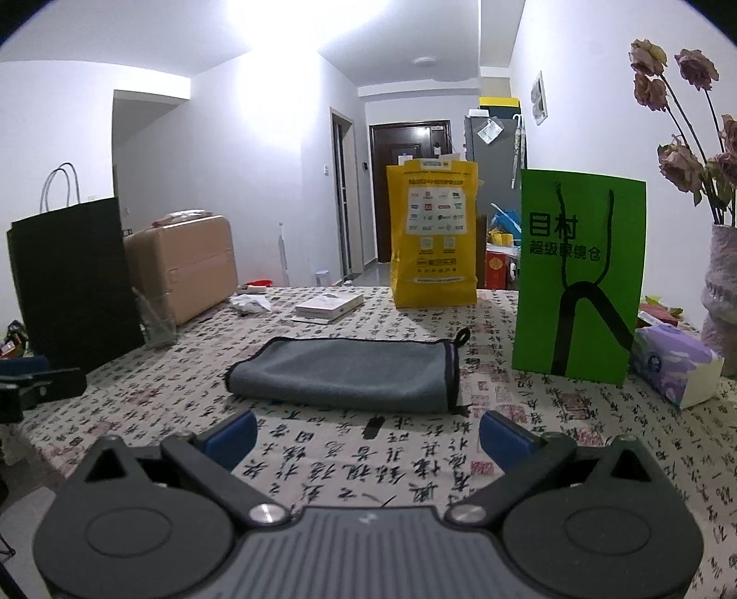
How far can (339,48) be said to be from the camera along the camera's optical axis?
104.88 inches

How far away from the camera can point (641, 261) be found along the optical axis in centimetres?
31.2

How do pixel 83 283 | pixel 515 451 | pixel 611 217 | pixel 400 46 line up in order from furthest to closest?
pixel 400 46
pixel 83 283
pixel 611 217
pixel 515 451

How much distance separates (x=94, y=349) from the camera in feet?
1.67

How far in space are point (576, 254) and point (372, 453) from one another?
331mm

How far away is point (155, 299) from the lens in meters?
0.57

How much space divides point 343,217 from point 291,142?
1338 millimetres

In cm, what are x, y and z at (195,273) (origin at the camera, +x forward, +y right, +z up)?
(72.8, -41.2, 14.4)

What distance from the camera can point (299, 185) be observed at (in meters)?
2.83

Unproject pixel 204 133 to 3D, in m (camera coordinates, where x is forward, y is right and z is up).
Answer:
(2.829, -1.723, 2.089)

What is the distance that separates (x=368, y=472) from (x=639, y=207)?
0.42 meters

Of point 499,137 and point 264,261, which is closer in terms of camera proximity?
point 499,137

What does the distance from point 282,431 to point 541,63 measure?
2530mm

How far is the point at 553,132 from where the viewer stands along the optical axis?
5.289ft

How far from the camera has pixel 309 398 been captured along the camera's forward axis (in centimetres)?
39.6

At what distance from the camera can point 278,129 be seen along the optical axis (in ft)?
8.80

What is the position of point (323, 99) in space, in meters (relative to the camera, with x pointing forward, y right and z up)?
(3.008, -0.487, 2.499)

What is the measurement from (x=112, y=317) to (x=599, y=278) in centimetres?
81.8

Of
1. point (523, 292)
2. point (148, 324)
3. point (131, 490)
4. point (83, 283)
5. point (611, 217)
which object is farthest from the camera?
point (148, 324)

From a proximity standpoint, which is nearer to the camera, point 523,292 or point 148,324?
point 523,292

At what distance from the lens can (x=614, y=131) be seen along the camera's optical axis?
32.92 inches

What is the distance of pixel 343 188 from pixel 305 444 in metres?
4.08

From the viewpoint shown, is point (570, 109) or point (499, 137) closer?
point (570, 109)
